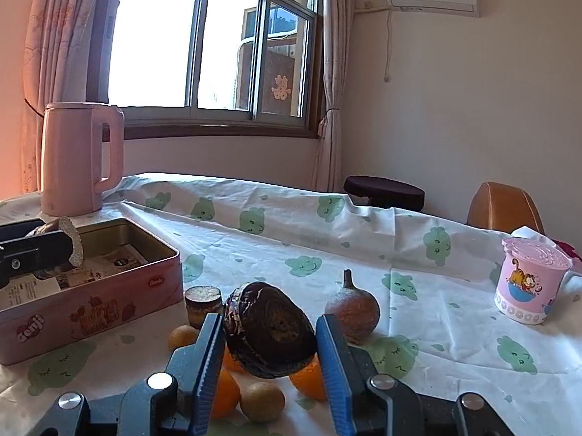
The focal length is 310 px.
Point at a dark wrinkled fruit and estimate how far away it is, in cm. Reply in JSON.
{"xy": [268, 335], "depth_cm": 10.9}
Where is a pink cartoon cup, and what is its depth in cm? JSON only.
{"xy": [529, 303], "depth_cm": 26.5}
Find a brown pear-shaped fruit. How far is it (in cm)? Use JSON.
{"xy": [355, 309], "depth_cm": 24.2}
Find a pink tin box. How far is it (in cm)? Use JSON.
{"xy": [33, 328], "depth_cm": 18.4}
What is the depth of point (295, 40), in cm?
206.9
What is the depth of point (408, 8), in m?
1.844
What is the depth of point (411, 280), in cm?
36.9
